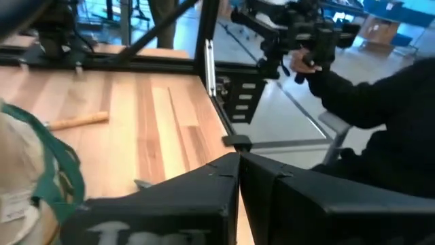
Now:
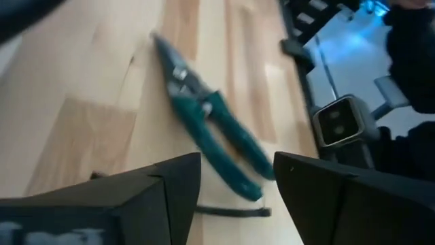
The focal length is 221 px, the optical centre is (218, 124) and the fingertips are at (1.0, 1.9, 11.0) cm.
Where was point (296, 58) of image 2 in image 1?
[236, 145]
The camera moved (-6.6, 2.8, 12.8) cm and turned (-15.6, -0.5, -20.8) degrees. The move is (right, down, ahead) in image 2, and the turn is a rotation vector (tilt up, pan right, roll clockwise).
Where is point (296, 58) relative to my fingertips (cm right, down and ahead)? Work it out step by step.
In image 1: (236, 145)
Lens distortion: small
Corrected for the turn = (236, 145) rotated by (15.6, 0.5, 20.8) degrees = (240, 91)
Parallax in x = 240 - 296 = -56 px
Pixels from centre = 240 - 218 = 22 px
Depth = (focal length * move right - pixels from centre * move ahead) / parallax = (221 * (-6.6) - 22 * 12.8) / (-56) = (-1458.6 - 281.6) / (-56) = -1740.2 / (-56) = 31.1 cm
Right of the camera = (x - centre x) * depth / focal length = (296 - 218) * 31.1 / 221 = 11.0 cm
Down from the camera = (y - centre y) * depth / focal length = (58 - 124) * 31.1 / 221 = -9.3 cm
From the fingertips = (right, down, depth) - fingertips = (11.0, -9.3, 31.1) - (1.0, 1.9, 11.0) = (10.0, -11.2, 20.1) cm
Would closing now pinch that exact spot? no
